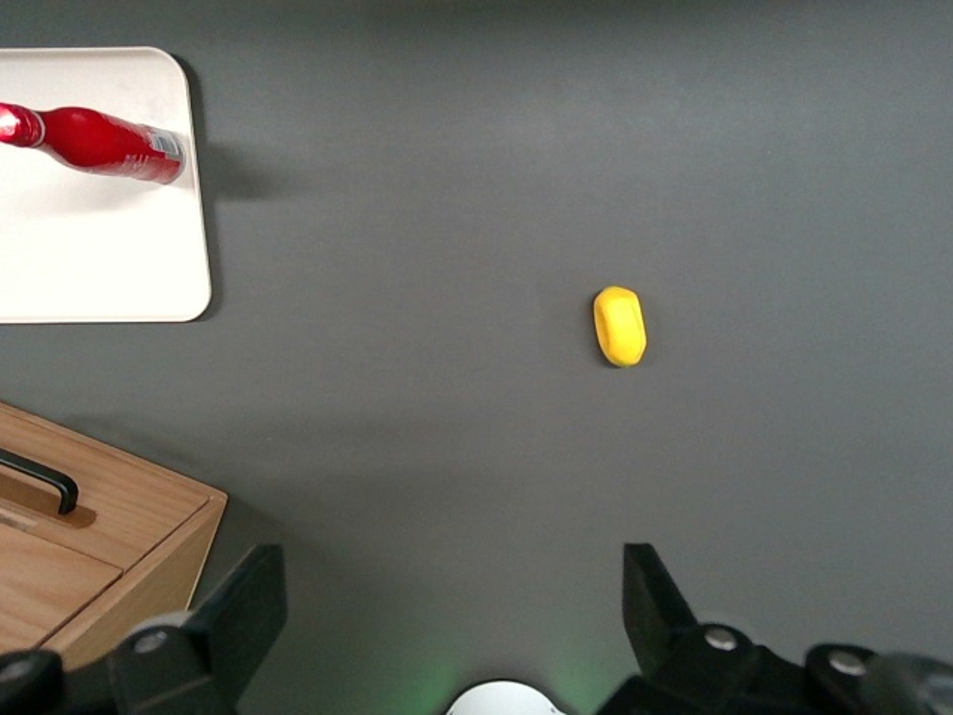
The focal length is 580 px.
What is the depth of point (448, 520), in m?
0.656
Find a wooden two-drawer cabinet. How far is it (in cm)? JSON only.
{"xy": [90, 553], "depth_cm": 49.0}
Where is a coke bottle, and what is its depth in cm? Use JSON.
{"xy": [97, 142], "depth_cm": 45.8}
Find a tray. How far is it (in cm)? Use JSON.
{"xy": [90, 268], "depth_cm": 60.0}
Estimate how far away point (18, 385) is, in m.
0.629
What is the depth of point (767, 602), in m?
0.673
